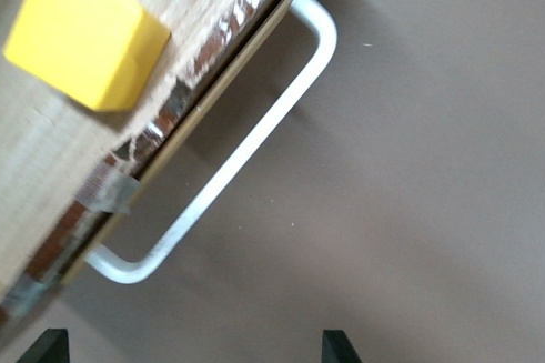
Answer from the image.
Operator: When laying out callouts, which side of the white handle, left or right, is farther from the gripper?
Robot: right
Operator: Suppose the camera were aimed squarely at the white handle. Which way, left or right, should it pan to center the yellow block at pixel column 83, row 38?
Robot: left
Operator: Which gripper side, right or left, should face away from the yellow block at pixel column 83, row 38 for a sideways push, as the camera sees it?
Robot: right
